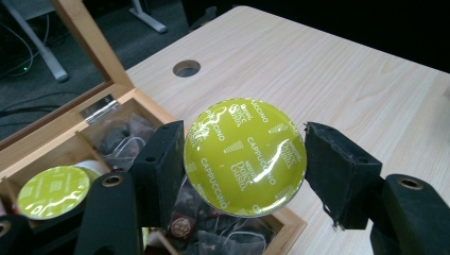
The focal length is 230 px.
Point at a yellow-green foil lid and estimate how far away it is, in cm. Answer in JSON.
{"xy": [245, 151], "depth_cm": 8.5}
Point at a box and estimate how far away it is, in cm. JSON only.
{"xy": [50, 145], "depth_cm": 23.1}
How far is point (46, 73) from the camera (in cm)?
155.7
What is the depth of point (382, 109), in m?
0.327
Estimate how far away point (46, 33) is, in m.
1.744
